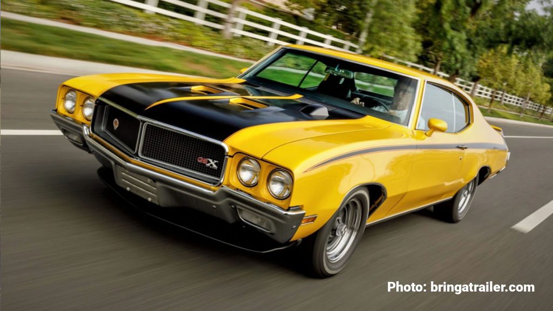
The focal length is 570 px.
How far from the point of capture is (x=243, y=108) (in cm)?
394

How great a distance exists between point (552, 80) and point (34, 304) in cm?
6779

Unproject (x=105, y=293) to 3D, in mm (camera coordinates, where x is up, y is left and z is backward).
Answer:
(-738, 910, -3045)

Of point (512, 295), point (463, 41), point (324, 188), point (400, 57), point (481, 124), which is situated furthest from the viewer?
point (463, 41)

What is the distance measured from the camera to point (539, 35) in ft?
101

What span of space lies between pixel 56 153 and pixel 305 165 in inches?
121

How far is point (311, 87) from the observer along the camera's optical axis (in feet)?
16.7

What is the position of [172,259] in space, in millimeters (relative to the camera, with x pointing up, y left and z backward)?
(-663, 663, -3627)

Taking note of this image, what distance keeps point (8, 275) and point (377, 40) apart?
64.2ft

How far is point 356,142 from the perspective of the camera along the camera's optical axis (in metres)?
3.77

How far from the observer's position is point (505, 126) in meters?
26.6

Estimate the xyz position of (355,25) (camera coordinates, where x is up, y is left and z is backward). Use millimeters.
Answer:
(5114, -3094, -22516)

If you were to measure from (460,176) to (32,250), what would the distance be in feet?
12.9

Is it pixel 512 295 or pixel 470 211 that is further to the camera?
pixel 470 211

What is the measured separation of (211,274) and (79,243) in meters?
0.85

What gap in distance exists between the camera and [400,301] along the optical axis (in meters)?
3.87

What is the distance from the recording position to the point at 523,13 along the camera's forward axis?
102 feet

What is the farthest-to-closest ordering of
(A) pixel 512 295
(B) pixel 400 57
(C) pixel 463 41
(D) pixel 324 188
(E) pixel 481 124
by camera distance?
(C) pixel 463 41
(B) pixel 400 57
(E) pixel 481 124
(A) pixel 512 295
(D) pixel 324 188

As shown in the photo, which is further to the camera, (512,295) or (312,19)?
(312,19)

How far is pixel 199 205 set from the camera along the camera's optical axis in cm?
345

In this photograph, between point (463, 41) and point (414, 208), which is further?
point (463, 41)

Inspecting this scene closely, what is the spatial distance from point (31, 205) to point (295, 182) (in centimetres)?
201

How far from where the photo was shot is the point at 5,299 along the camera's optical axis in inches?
109
